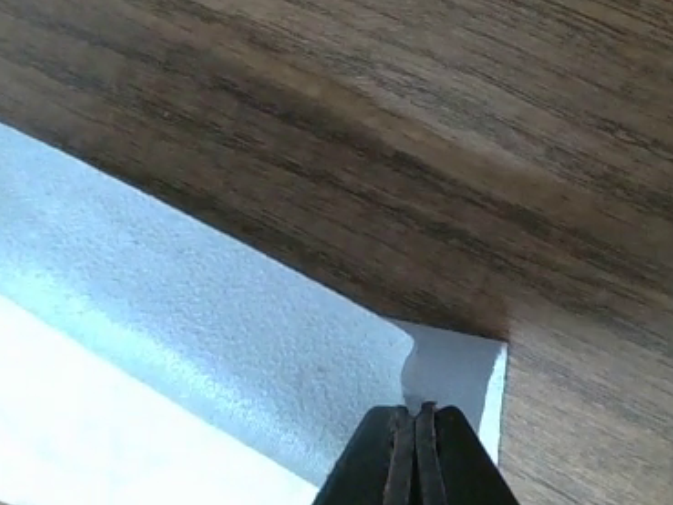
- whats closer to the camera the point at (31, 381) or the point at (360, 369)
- the point at (360, 369)
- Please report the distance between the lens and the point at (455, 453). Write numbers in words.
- eight centimetres
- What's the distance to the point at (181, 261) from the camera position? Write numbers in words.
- fifteen centimetres
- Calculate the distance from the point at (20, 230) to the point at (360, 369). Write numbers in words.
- eight centimetres
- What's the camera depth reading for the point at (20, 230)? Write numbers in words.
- sixteen centimetres
